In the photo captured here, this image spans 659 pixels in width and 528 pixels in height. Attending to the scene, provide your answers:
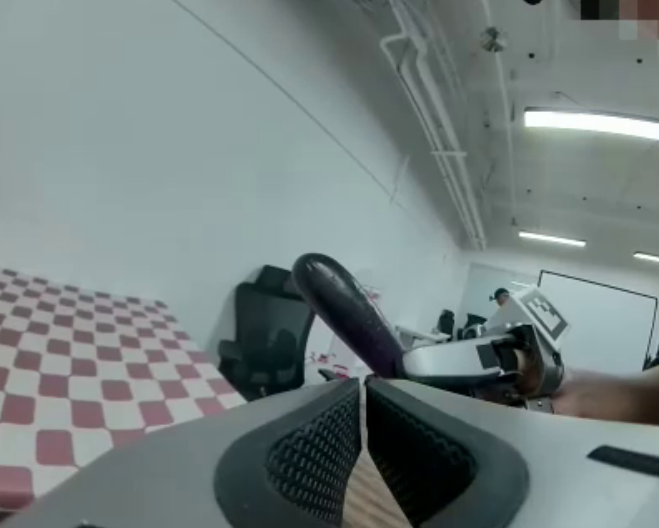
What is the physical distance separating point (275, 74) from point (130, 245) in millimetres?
1245

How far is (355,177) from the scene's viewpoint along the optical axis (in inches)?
78.81

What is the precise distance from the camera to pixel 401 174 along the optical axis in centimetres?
251.0

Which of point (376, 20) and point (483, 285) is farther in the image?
point (483, 285)

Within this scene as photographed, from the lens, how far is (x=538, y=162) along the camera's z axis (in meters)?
2.686

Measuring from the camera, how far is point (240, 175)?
1.336 meters

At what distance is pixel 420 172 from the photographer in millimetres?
2807

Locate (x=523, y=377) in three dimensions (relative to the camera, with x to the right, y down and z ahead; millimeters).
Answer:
(155, 96, 160)

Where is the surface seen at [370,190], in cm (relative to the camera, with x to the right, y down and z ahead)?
(35.8, -66.0, 217.1)

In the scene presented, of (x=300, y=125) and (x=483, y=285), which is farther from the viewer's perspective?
(x=483, y=285)

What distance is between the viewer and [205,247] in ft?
4.191

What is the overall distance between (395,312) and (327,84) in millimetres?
2459

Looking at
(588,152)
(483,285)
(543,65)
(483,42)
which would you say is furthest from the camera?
(483,285)

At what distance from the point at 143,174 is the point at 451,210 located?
411.1 centimetres

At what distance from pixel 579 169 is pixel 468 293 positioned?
2.984 metres

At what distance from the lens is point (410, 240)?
2.892 m

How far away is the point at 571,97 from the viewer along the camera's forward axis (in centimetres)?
155.8

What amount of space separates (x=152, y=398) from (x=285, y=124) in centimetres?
152.6

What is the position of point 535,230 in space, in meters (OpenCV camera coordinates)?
(3.997, -0.624, 3.923)

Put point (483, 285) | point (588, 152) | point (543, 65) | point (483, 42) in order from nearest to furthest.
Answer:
point (483, 42) < point (543, 65) < point (588, 152) < point (483, 285)

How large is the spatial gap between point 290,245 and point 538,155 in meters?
3.536

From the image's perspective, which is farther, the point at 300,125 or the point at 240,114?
the point at 300,125

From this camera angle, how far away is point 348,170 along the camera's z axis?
192.5cm
